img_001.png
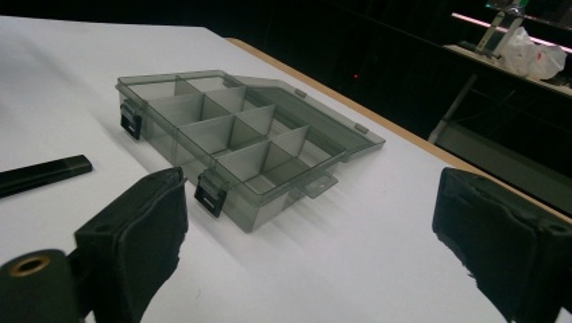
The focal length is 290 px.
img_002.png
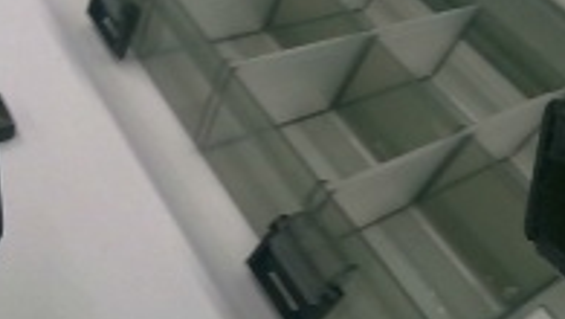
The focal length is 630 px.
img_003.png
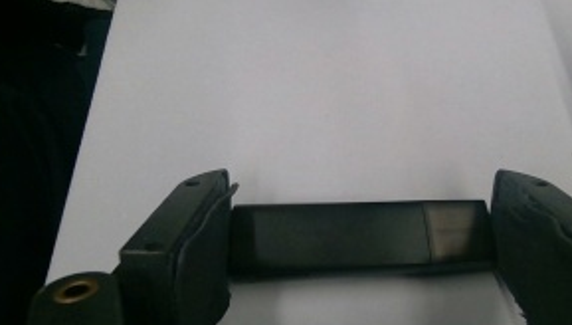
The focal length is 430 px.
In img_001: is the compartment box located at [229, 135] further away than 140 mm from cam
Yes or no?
yes
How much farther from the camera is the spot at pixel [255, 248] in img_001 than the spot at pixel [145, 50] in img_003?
77 mm
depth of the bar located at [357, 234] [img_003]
about 88 mm
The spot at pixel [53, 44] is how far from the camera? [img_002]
about 228 mm
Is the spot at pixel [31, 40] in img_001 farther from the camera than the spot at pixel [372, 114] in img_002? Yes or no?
yes
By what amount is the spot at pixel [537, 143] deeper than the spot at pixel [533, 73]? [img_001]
about 417 mm
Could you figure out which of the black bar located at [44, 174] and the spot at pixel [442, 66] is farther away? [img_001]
the spot at pixel [442, 66]
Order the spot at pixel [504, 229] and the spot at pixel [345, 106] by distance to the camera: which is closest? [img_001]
the spot at pixel [504, 229]
